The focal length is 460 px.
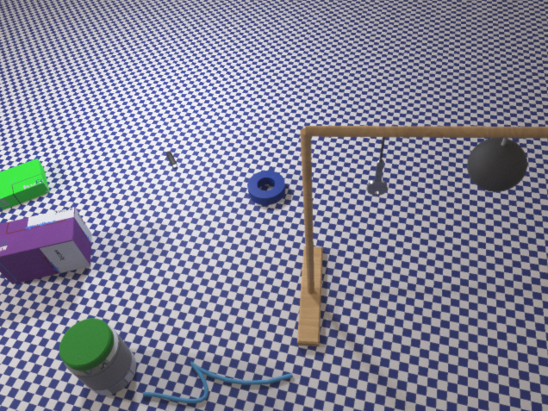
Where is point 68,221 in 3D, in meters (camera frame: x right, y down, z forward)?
(-0.321, 0.024, 0.718)

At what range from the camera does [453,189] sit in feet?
2.603

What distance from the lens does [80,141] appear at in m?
0.953

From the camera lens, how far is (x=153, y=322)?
0.675 meters

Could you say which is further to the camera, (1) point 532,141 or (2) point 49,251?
(1) point 532,141

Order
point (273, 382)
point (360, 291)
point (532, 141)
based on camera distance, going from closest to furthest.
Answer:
point (273, 382)
point (360, 291)
point (532, 141)

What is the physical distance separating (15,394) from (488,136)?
2.174ft

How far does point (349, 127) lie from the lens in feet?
1.421

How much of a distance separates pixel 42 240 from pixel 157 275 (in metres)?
0.178

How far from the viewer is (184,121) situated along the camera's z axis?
96.8cm

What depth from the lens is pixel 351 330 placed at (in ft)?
2.111

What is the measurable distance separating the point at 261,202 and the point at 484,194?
37.9 centimetres

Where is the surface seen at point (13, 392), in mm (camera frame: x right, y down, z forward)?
(-353, 253, 624)

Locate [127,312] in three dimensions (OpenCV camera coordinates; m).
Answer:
(-0.220, 0.160, 0.689)

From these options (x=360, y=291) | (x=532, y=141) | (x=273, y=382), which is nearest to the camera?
(x=273, y=382)

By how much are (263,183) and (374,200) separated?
0.198 metres

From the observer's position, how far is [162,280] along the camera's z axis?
0.720m

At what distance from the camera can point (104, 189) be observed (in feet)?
2.814

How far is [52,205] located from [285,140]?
451mm

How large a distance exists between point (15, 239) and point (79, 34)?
0.756 m

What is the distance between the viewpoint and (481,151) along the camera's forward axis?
439 millimetres

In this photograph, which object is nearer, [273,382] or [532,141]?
[273,382]
